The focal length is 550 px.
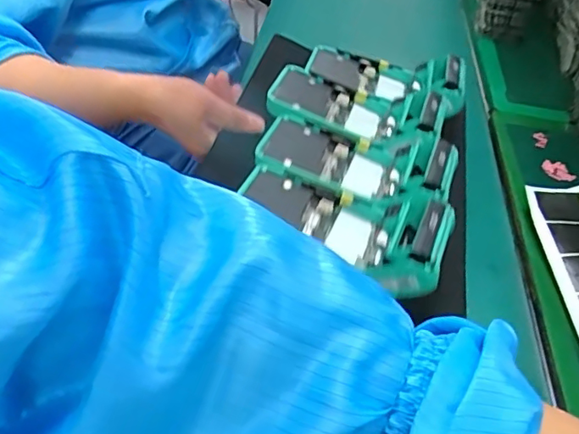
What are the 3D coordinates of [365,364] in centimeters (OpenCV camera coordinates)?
(3.4, 6.5, 23.9)

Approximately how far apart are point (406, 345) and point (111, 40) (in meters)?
0.649

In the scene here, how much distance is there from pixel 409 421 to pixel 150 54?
25.32 inches

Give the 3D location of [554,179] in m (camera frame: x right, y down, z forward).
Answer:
(0.279, -0.040, 0.563)

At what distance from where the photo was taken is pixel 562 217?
0.502m

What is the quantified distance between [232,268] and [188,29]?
66.0 cm

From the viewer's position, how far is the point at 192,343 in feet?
0.709

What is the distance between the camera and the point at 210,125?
1.685ft

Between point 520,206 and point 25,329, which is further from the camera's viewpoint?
point 520,206

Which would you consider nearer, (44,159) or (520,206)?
(44,159)

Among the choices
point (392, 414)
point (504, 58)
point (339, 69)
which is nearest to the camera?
point (392, 414)

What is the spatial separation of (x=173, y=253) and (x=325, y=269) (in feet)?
0.227

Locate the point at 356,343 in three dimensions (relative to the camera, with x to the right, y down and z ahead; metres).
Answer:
(0.030, 0.056, 0.241)

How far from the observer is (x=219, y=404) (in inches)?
9.41

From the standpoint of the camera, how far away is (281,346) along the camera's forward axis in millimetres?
234

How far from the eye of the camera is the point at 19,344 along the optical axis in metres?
0.185

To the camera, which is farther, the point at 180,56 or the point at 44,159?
the point at 180,56

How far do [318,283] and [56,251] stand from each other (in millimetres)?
107

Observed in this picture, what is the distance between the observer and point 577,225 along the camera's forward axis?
494 mm

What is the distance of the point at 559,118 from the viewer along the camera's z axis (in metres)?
0.652

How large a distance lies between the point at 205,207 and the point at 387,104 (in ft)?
1.135

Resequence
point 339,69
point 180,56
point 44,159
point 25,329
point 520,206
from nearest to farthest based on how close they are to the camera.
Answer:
point 25,329 → point 44,159 → point 520,206 → point 339,69 → point 180,56

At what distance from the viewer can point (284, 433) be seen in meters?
0.232
